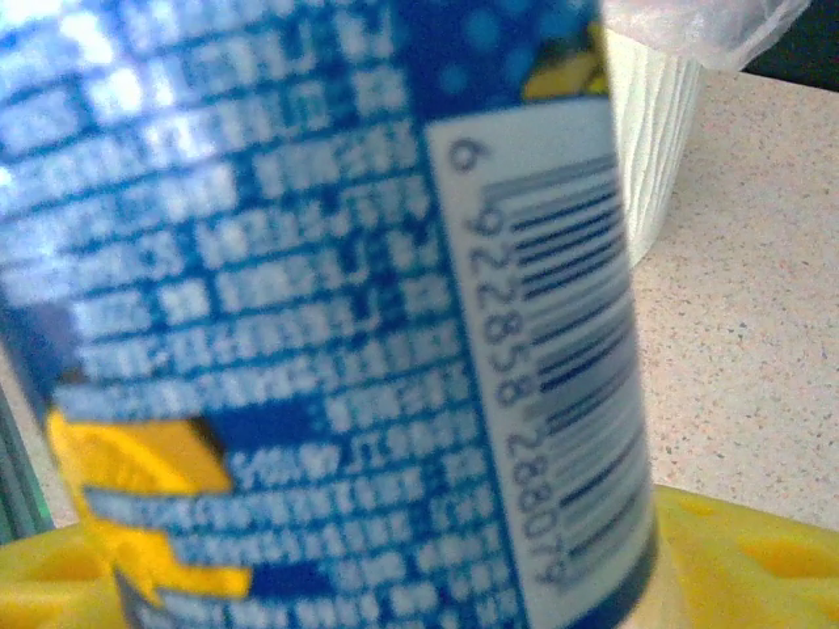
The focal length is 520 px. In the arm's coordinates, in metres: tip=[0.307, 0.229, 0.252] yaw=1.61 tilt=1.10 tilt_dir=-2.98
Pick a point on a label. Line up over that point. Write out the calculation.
Label: pixel (328, 328)
Where the gripper would land: (428, 510)
Gap right in the picture ≈ 0.003 m
Gap up in the picture ≈ 0.002 m
Picture right, in the arm's axes = (cos(yaw), sin(yaw)) = (cos(1.61), sin(1.61)) = (-0.039, 0.999)
Picture up, in the arm's axes = (-sin(yaw), cos(yaw)) = (-0.999, -0.039)
Move = gap right × picture right + gap up × picture up = 0.003 × (-0.039, 0.999) + 0.002 × (-0.999, -0.039) = (-0.002, 0.003) m
Target = tip + move = (0.307, 0.229) + (-0.002, 0.003) = (0.305, 0.232) m
Distance to move = √((-0.002)² + 0.003²) = 0.004 m
Already lined up (within 0.02 m)? 0.004 < 0.02, so yes
